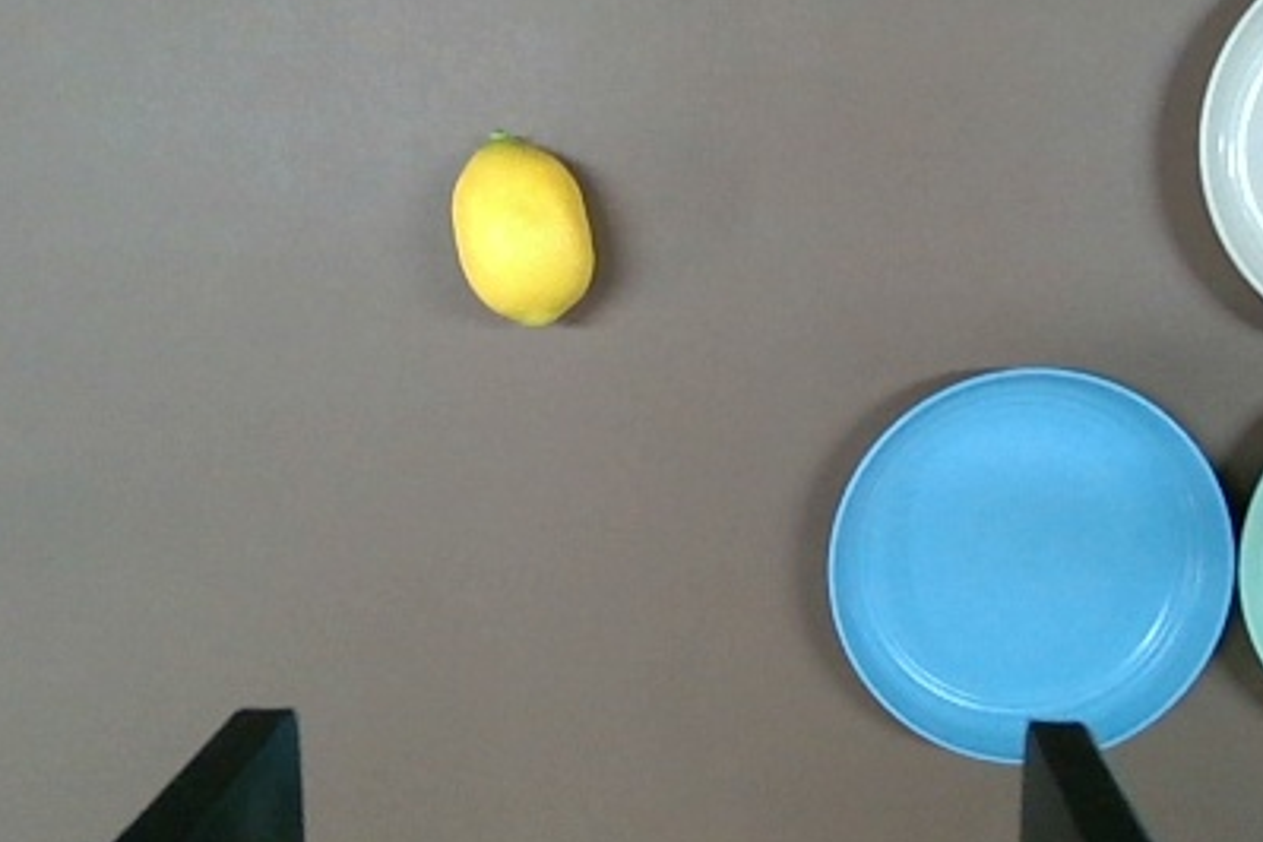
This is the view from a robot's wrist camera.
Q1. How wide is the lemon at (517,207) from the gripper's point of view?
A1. 5.8 cm

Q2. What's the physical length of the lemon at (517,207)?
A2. 8.7 cm

